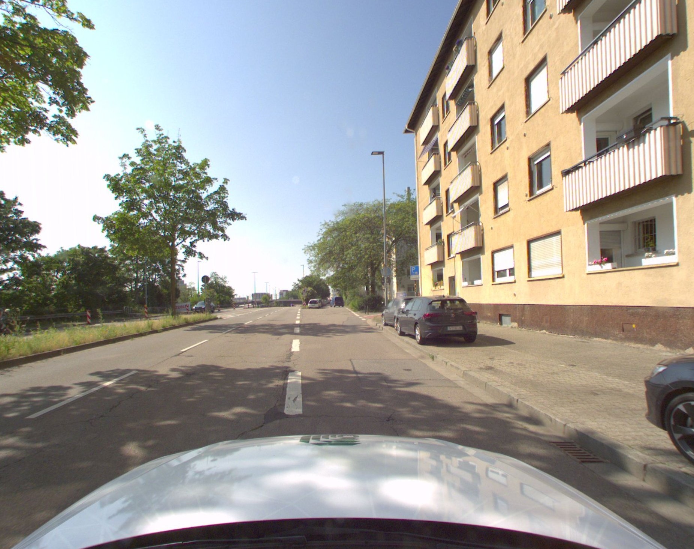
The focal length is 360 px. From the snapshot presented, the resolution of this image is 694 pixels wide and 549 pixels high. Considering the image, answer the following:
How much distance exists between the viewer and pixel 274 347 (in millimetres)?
11378

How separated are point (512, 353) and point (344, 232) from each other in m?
32.7

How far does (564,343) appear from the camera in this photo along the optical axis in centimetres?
968

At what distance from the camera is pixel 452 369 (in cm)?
785

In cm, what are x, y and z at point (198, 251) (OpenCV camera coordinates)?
(-946, -142, 2250)

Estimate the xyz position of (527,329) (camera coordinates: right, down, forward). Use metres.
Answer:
(6.28, 1.94, 13.08)

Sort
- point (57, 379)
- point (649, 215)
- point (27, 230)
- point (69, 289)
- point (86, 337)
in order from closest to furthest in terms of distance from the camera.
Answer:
point (57, 379)
point (649, 215)
point (86, 337)
point (27, 230)
point (69, 289)

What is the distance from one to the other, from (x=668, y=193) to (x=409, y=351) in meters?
6.63

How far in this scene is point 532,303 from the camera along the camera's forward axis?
43.1 feet

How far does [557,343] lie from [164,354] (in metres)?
10.8

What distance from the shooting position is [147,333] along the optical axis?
1524 centimetres

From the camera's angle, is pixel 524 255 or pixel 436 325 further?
pixel 524 255

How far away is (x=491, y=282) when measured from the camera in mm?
16421

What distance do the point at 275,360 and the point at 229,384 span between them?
2595 mm

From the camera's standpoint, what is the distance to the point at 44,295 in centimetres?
3077

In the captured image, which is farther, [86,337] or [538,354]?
[86,337]

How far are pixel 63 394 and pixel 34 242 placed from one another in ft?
98.3

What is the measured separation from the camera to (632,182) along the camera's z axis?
27.8 ft

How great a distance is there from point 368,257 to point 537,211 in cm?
3005

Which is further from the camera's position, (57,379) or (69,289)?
(69,289)

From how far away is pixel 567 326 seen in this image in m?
11.3

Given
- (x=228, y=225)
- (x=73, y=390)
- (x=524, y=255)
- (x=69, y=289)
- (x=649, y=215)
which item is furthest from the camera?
(x=69, y=289)

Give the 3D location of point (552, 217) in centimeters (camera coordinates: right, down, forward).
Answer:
(643, -171, 1200)
